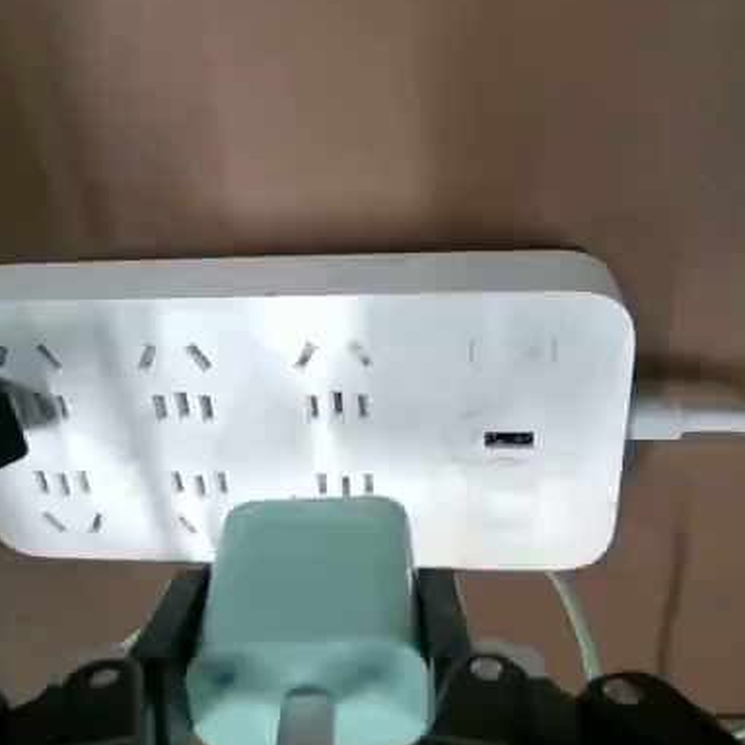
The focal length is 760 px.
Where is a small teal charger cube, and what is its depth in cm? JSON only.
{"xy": [312, 574], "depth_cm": 14.0}
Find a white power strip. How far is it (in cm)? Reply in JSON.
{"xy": [450, 384], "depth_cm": 18.7}
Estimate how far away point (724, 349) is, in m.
0.21
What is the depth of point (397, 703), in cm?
12.9
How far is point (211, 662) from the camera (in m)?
0.13
